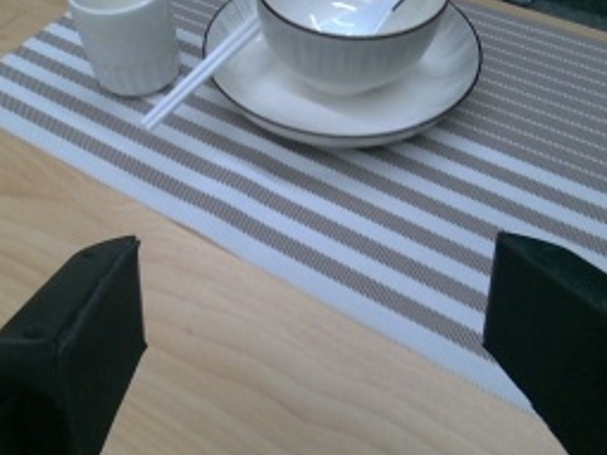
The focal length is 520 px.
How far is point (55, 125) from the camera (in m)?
0.349
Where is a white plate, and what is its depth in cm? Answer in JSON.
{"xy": [370, 117], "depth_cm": 33.6}
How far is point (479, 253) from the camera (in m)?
0.285
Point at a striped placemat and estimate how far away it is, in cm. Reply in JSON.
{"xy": [370, 225], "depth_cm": 29.7}
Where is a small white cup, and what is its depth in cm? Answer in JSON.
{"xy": [122, 58], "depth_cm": 33.0}
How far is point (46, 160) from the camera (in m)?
0.331
